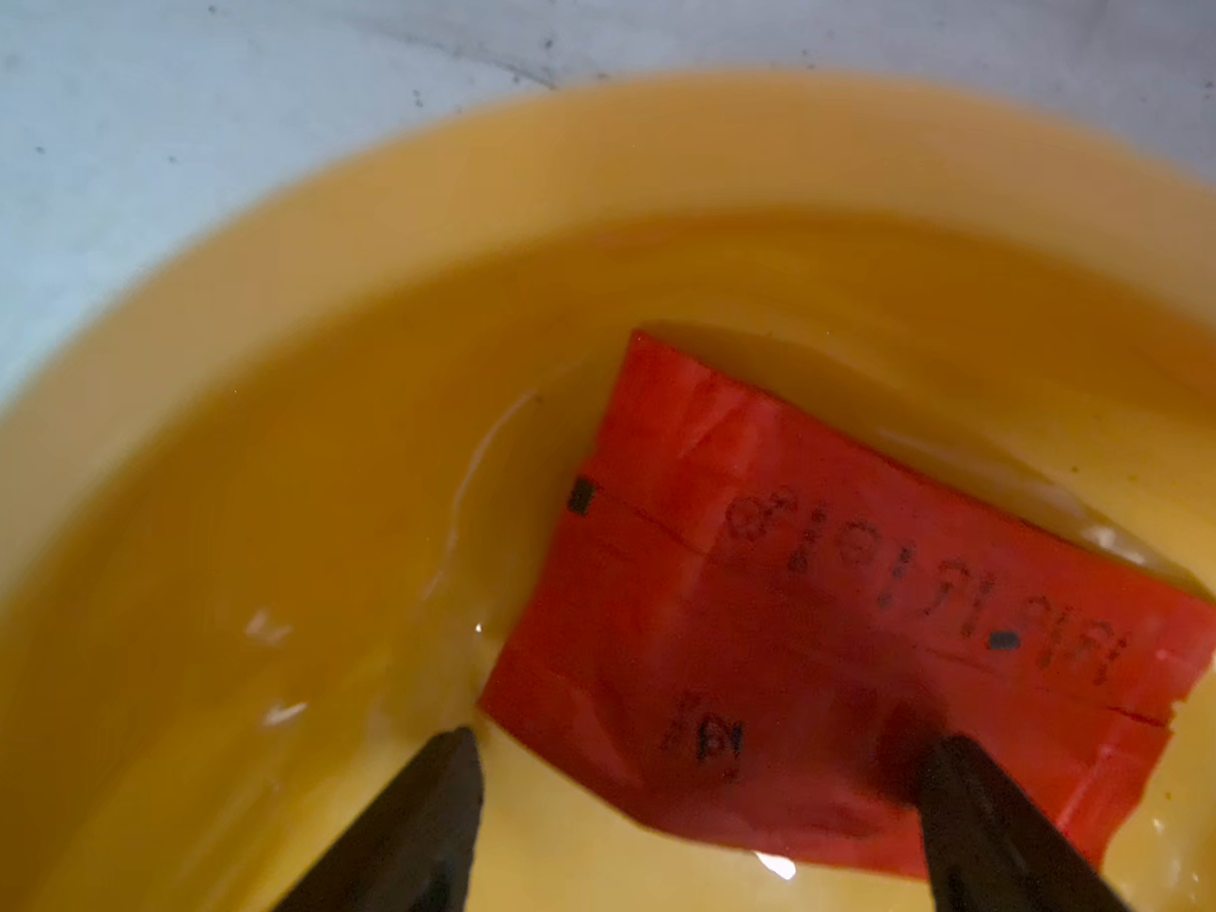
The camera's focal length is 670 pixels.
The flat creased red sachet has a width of 52 mm.
